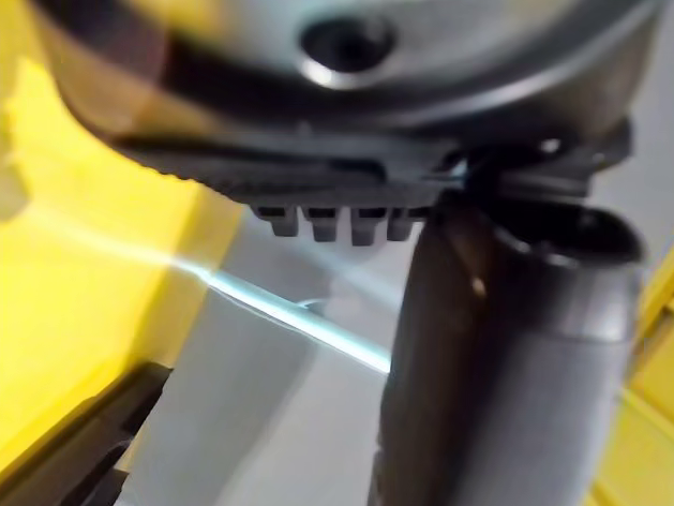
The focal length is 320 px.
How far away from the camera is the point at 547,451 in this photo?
4.5cm

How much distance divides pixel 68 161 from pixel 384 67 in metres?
0.178

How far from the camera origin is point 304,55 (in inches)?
1.69

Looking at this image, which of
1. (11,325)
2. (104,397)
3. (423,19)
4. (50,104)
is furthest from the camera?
(104,397)

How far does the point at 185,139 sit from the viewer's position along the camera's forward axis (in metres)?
0.050

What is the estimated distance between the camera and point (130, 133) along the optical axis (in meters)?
0.051

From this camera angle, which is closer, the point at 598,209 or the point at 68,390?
the point at 598,209

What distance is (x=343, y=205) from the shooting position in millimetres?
75

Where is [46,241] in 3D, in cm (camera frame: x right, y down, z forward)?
(-14.8, -0.5, 16.9)

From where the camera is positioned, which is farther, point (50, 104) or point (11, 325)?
point (11, 325)

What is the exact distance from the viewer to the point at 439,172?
54 millimetres

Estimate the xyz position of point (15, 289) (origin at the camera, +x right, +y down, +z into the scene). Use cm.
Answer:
(-15.9, 1.8, 16.2)

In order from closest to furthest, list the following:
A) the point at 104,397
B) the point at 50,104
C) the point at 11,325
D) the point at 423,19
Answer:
the point at 423,19 → the point at 50,104 → the point at 11,325 → the point at 104,397

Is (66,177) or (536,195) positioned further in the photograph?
(66,177)

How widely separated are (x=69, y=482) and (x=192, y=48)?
370 millimetres

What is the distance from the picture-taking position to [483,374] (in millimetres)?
45

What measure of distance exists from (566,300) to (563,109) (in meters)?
0.026

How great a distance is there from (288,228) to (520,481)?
104 mm

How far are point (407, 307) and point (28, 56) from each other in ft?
0.509

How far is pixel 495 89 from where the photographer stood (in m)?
0.041

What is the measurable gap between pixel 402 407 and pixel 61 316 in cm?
24.2

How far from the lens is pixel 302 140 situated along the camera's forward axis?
0.048m

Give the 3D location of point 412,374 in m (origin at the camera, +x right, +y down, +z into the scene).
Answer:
(0.014, 0.023, 0.060)
